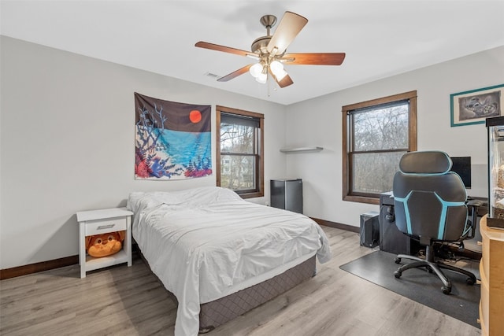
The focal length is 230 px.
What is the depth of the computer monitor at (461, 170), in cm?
264.6
